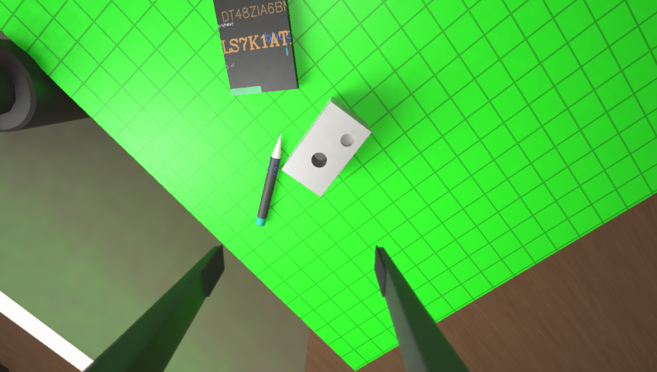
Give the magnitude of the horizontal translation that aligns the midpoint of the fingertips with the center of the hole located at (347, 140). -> 30 millimetres
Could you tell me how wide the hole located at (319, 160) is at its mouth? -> 14 millimetres
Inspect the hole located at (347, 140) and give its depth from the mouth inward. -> 8 millimetres
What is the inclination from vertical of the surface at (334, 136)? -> 90 degrees
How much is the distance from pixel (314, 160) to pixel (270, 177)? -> 64 millimetres
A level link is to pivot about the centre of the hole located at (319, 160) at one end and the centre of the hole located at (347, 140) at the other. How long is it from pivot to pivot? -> 31 millimetres
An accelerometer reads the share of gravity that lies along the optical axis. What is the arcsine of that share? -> 71 degrees
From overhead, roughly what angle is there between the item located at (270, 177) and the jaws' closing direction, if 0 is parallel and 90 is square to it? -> 75 degrees
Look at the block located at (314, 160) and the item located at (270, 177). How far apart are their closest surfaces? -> 9 millimetres
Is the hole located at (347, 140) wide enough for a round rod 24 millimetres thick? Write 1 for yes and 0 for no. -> 0
